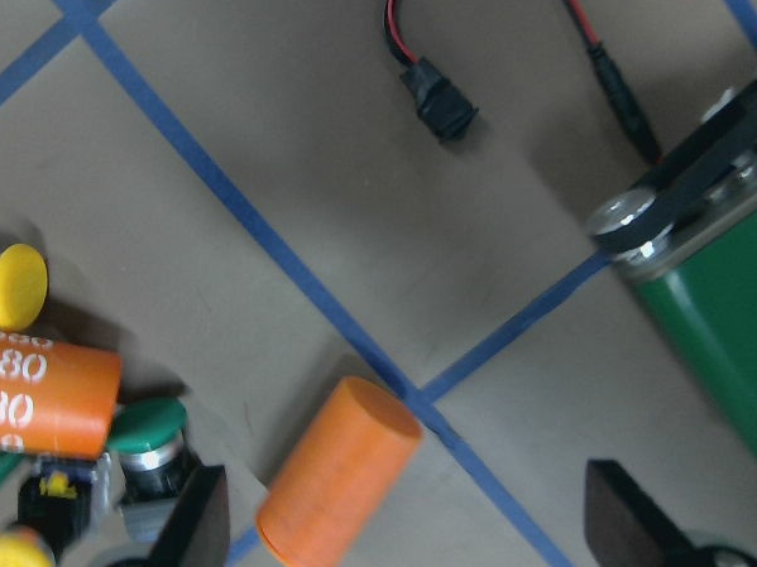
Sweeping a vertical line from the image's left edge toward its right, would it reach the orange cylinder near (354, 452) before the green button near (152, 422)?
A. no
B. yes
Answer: A
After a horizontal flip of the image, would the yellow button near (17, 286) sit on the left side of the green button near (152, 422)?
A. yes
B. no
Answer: B
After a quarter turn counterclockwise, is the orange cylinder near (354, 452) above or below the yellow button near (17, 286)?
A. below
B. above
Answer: B
